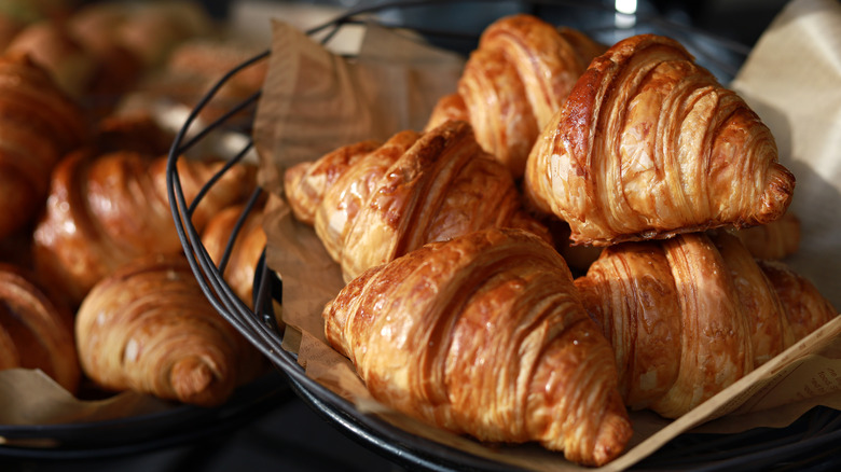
<question>What is the true 3D distance from the spot at pixel <512, 318> to the croissant @ <485, 345>? In inches, please. Answer in a sentence.</question>
<answer>That's roughly 0.6 inches.</answer>
<question>Give me the range from the camera to the croissant @ <485, 345>. In inches, please. Tell me briefly.</question>
<answer>Approximately 15.4 inches.</answer>
<question>How far away does the spot at pixel <677, 236> sit from the point where this was shot? In inches, please. Tell me briefly.</question>
<answer>Around 17.7 inches.</answer>
<question>how far apart the spot at pixel <749, 143> and the spot at pixel <653, 389>
In inches, please. Answer in a sentence.</question>
<answer>That's roughly 4.7 inches.</answer>
<question>i need the depth for the spot at pixel <653, 389>
In inches, please. Answer in a sentence.</question>
<answer>I'd estimate 16.9 inches.</answer>
<question>Where along the depth axis is the spot at pixel <512, 318>, counting from the camera? In inches, please. Answer in a sentence.</question>
<answer>The spot at pixel <512, 318> sits about 15.4 inches away.</answer>
<question>Looking at this photo, what's the depth of the spot at pixel <749, 143>? In inches, please. Tell me briefly.</question>
<answer>Maybe 16.5 inches.</answer>
